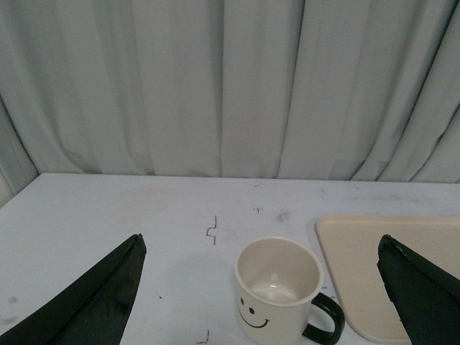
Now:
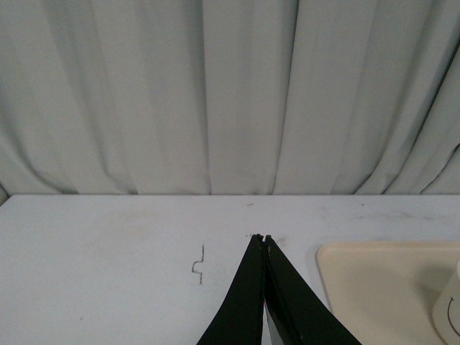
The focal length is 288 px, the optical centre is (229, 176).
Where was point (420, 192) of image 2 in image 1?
[409, 180]
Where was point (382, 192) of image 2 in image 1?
[375, 179]
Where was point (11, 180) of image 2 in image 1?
[43, 158]
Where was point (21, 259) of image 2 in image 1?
[55, 222]
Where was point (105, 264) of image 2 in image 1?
[129, 228]
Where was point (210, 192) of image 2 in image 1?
[220, 175]
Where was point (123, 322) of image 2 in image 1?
[149, 271]
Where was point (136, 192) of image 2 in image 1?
[154, 173]
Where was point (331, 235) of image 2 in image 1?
[329, 211]
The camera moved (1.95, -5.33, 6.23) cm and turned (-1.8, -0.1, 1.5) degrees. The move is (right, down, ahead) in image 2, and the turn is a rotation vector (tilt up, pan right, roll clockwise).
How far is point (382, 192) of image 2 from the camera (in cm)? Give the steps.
In image 1: (375, 179)
Lens distortion: small
Corrected for the turn = (375, 179) rotated by (1.8, 0.1, -1.5) degrees = (376, 166)
Parallax in y = 166 - 192 = -26 px
Pixels from centre = 166 - 176 = -10 px
Depth = (focal length · move down - pixels from centre · move ahead) / parallax = (288 · (-5.33) - (-10) · 6.23) / (-26) = (-1535.04 - (-62.3)) / (-26) = -1472.74 / (-26) = 56.6 cm
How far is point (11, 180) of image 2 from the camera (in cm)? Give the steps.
In image 1: (43, 158)
Lens distortion: small
Corrected for the turn = (43, 158) rotated by (1.8, 0.1, -1.5) degrees = (43, 154)
Parallax in x = 43 - 11 = 32 px
Pixels from centre = 43 - 229 = -186 px
Depth = (focal length · move right - pixels from centre · move ahead) / parallax = (288 · 1.95 - (-186) · 6.23) / 32 = (561.6 - (-1158.78)) / 32 = 1720.38 / 32 = 53.8 cm
